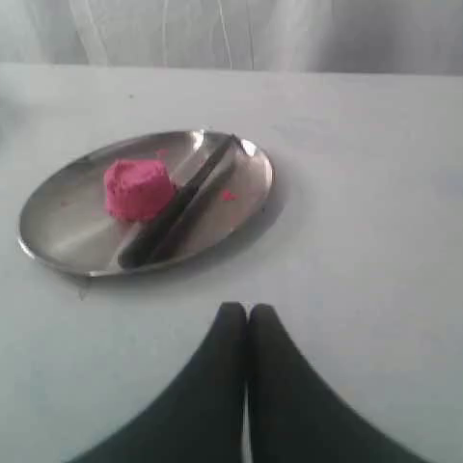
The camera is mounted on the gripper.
Prompt: How far must I push the gripper forward so the fingertips line up with the pink dough at (138, 188)?
1. 0.64 meters 2. 2.58 meters 3. 0.32 meters 4. 1.29 meters
Response: 3

Prompt: I need the approach-axis distance from the fingertips to the black knife at (178, 213).
1. 0.09 meters 2. 0.14 meters 3. 0.33 meters 4. 0.21 meters
Response: 3

Prompt: Which way is the black knife at (178, 213) from the gripper, left or right?
1. left 2. right
Response: 1

Prompt: The pink dough at (138, 188) sits on which side of the fingers, left or right?
1. left 2. right
Response: 1

